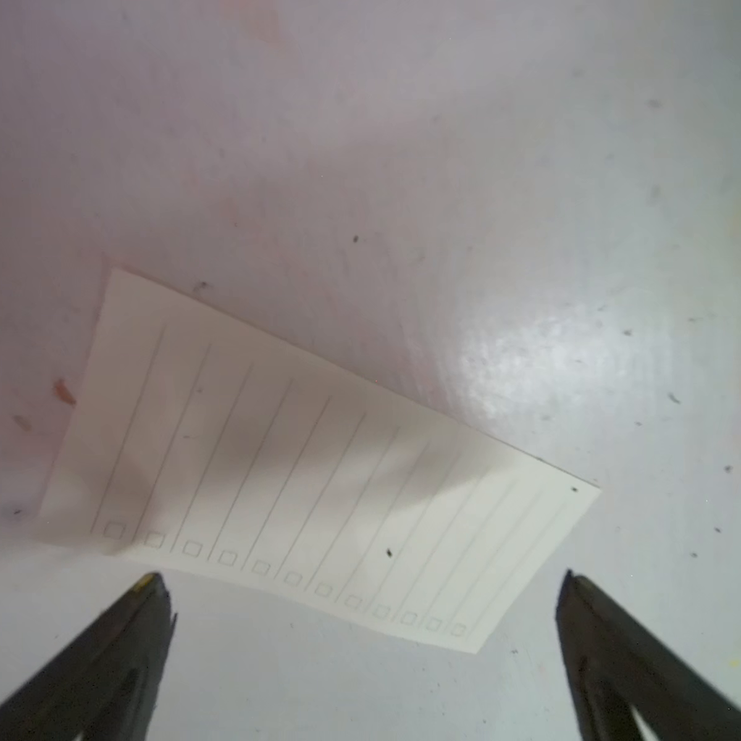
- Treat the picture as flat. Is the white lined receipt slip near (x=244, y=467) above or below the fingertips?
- Above.
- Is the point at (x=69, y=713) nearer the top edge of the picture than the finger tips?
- No.
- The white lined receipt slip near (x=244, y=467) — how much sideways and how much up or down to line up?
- 1.2 inches left, 0.7 inches up.
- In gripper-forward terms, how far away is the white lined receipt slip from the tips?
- 0.9 inches.
